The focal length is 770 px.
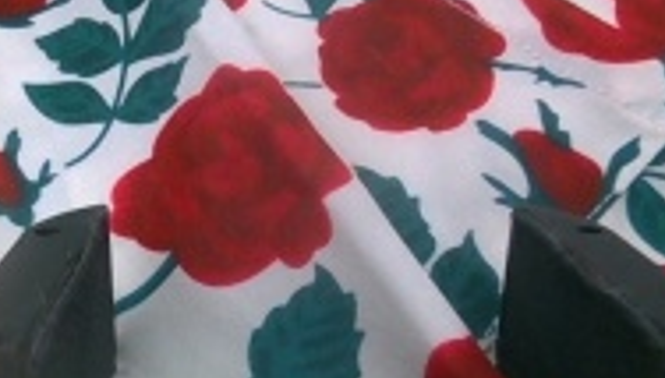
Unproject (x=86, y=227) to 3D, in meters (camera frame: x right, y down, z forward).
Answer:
(-0.027, 0.004, 0.082)

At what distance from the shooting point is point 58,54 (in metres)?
0.110

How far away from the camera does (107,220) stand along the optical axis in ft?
0.288

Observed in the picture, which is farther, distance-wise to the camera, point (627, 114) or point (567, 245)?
point (627, 114)

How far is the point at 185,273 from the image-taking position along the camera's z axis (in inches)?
3.54

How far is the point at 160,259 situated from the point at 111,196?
0.012 meters

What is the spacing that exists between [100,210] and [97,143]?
16mm

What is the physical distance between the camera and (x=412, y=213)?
9.9 cm

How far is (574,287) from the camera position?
3.05 inches

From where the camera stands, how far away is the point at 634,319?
0.226 feet

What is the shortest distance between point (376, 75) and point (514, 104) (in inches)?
0.86

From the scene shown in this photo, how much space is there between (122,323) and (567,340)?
0.048 meters

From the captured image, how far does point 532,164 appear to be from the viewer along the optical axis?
106 mm

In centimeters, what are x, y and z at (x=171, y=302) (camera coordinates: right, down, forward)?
(-1.9, 1.3, 8.8)

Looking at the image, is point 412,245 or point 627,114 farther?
point 627,114

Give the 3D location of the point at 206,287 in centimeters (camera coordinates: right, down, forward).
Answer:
(-1.5, 1.2, 8.9)

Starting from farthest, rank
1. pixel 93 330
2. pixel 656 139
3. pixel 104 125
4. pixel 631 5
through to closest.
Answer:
pixel 631 5, pixel 656 139, pixel 104 125, pixel 93 330

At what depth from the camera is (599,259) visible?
7.9 centimetres

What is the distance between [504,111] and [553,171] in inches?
0.60

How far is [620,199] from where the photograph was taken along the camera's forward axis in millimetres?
104

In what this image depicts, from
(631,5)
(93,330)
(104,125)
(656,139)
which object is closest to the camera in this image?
(93,330)

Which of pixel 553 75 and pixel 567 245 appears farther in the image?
pixel 553 75
